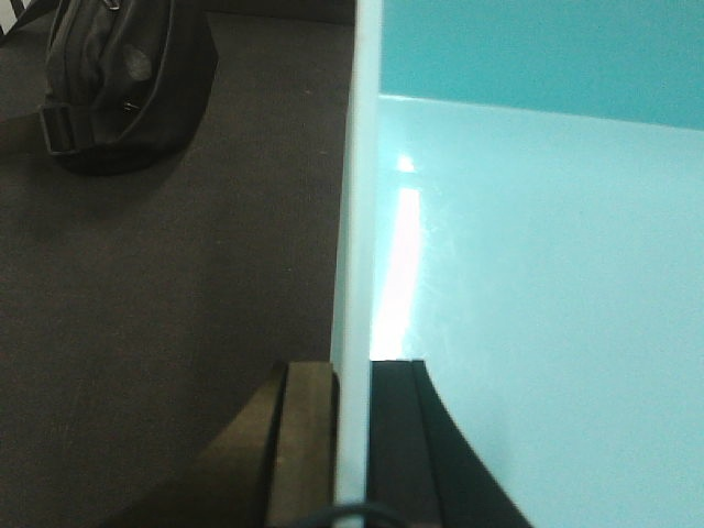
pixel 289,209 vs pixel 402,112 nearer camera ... pixel 402,112
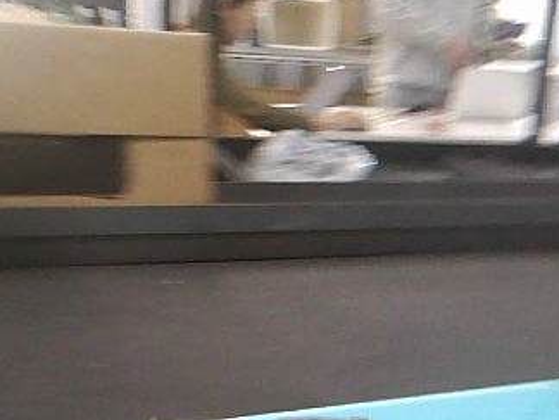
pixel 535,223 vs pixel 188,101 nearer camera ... pixel 188,101
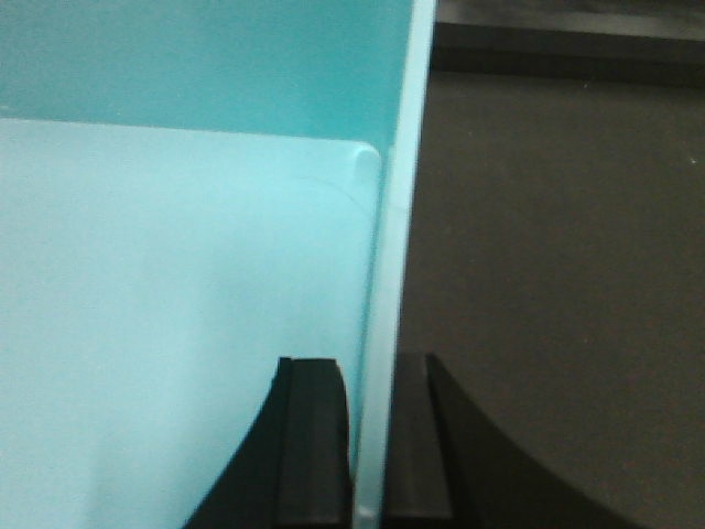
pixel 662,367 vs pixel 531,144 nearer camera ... pixel 662,367
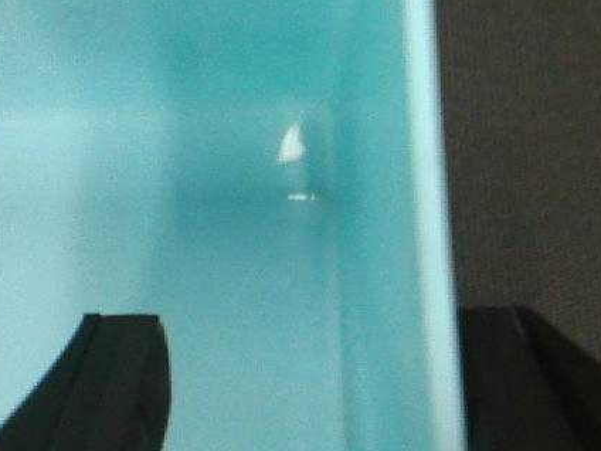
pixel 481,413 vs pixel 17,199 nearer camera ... pixel 481,413
